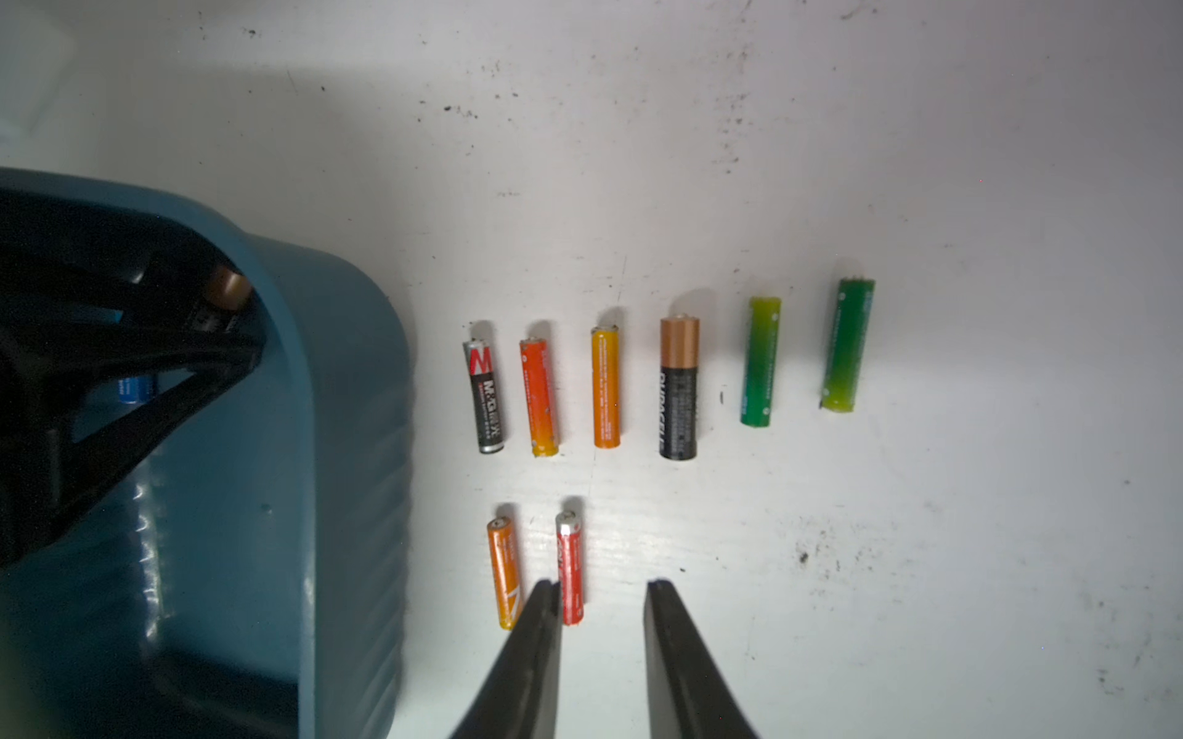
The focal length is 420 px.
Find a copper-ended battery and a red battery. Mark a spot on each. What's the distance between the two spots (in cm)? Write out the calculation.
Copper-ended battery: at (227, 287), depth ~ 16.5 cm
Red battery: at (569, 566), depth ~ 16.6 cm
Offset across the image ~ 17.1 cm
Depth offset = 16.6 - 16.5 = 0.1 cm
Total distance = sqrt(offset across the image**2 + depth offset**2) = sqrt(17.1**2 + 0.1**2) = 17.1 cm
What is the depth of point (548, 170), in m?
0.153
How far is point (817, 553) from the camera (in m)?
0.161
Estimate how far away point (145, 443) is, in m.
0.132
